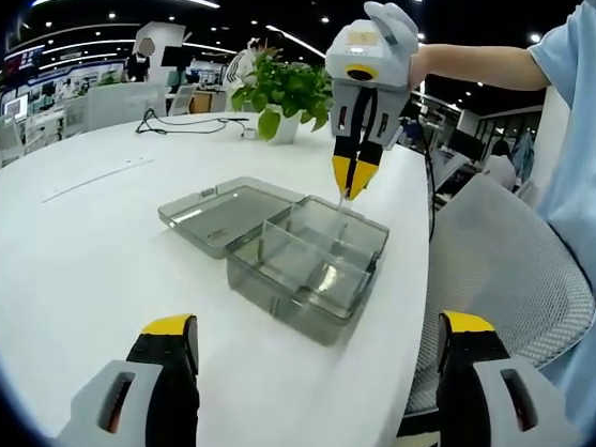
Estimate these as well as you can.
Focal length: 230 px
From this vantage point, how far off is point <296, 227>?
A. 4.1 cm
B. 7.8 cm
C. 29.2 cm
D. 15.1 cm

C

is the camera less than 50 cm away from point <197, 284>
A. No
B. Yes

B

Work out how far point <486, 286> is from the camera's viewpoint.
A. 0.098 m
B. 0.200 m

B

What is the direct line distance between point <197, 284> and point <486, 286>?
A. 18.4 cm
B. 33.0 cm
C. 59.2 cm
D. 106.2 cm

B

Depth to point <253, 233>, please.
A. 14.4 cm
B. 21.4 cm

B

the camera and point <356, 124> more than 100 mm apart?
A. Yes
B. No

A

